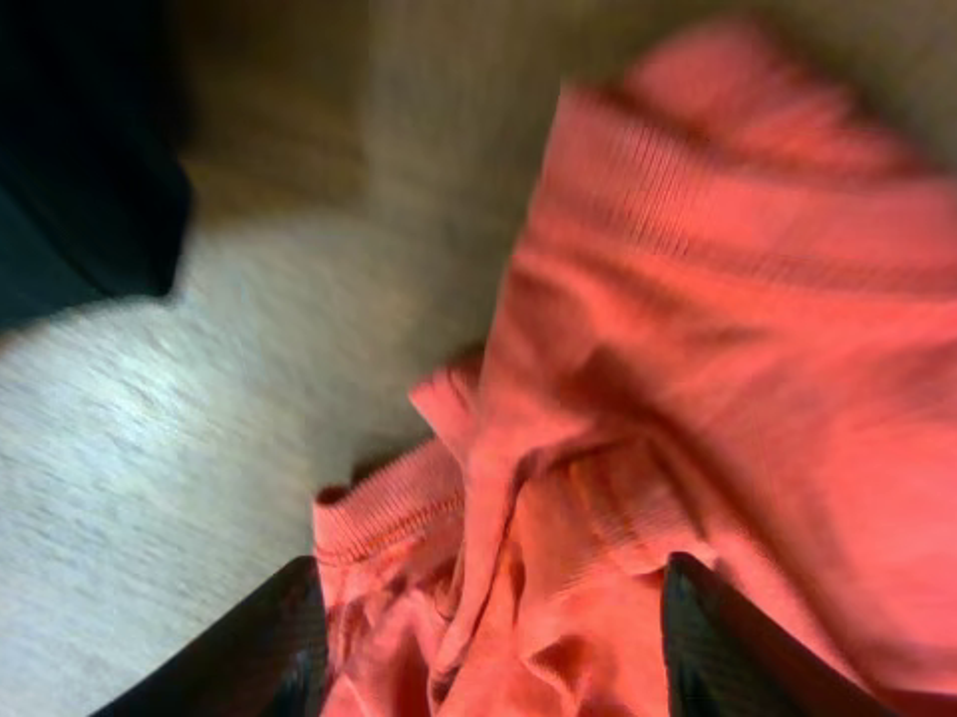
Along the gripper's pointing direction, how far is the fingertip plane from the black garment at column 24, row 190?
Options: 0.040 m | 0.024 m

0.040 m

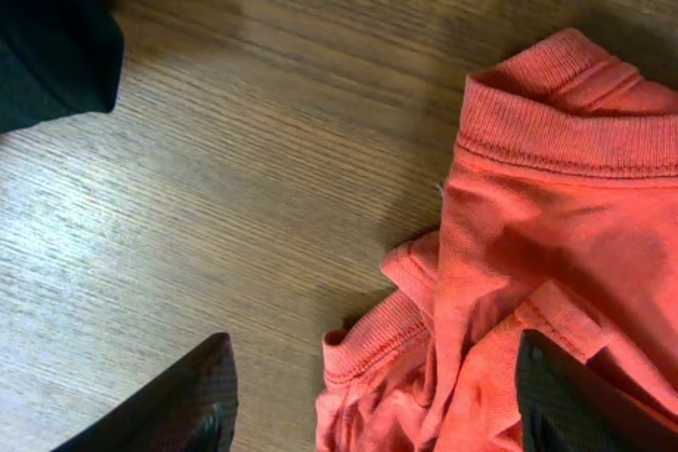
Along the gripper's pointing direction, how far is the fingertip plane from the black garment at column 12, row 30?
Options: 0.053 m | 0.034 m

0.053 m

